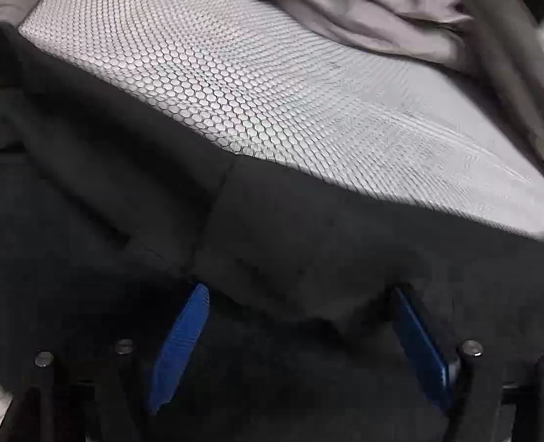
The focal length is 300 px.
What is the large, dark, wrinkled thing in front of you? A piece of black fabric
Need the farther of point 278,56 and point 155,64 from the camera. Point 278,56, I'd say.
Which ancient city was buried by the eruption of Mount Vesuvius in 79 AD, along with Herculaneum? Pompeii
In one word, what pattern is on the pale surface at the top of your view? Honeycomb
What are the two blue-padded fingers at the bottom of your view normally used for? They are used for gripping and holding objects.
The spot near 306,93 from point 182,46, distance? Just about 0.165 meters.
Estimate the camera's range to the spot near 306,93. Roughly 0.350 meters.
